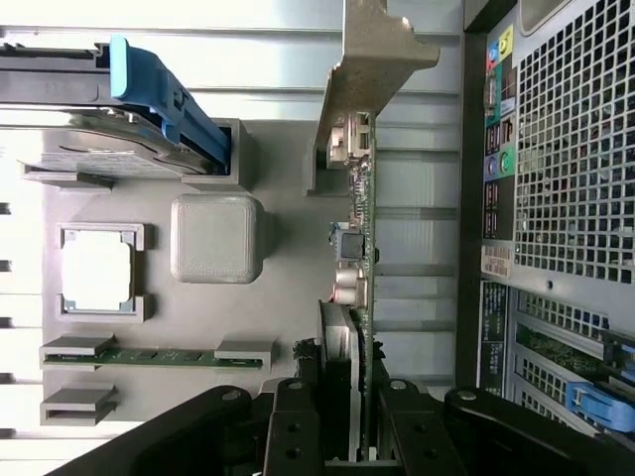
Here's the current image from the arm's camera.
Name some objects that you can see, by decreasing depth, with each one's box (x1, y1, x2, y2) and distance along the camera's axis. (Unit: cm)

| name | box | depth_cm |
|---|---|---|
| gray plastic block | [214, 338, 274, 372] | 24.9 |
| green RAM stick | [43, 347, 263, 369] | 24.8 |
| gray plastic block | [40, 332, 115, 371] | 24.8 |
| gray plastic block | [40, 383, 116, 426] | 24.4 |
| gray plastic block | [181, 119, 257, 191] | 23.5 |
| gray plastic block | [22, 168, 113, 192] | 22.5 |
| gray plastic block | [171, 193, 267, 284] | 12.5 |

